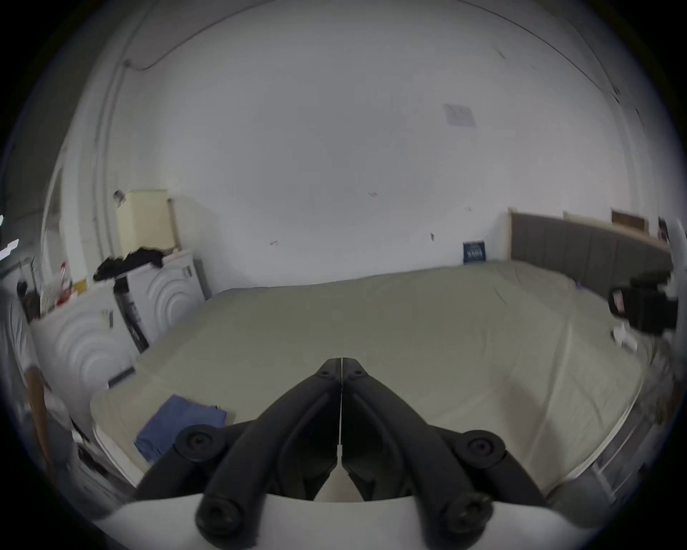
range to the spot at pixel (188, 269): 109 cm.
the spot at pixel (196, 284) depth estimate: 116 cm.
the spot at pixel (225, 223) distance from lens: 119 cm.
